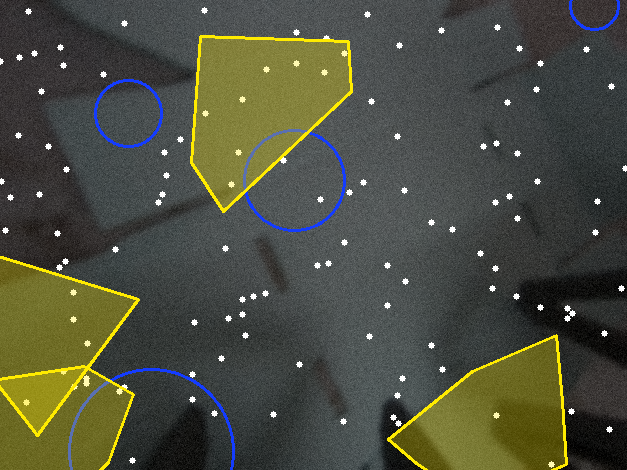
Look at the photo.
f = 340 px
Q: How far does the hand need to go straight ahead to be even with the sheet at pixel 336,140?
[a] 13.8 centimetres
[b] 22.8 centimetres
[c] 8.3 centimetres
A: [c] 8.3 centimetres
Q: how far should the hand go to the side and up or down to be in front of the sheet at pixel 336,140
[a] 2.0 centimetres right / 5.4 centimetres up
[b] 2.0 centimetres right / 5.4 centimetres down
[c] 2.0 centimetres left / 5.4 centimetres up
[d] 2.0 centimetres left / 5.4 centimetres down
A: [a] 2.0 centimetres right / 5.4 centimetres up
